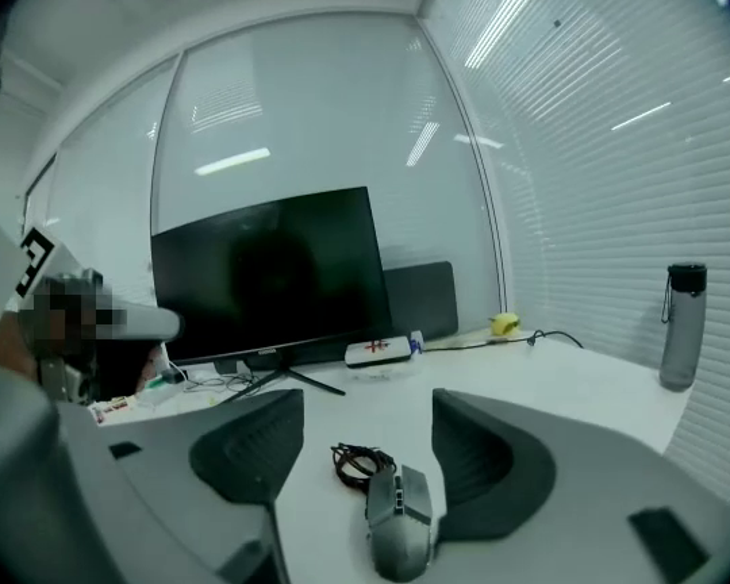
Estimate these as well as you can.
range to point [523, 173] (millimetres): 481
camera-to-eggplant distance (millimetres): Eggplant not found.
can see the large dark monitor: Yes.
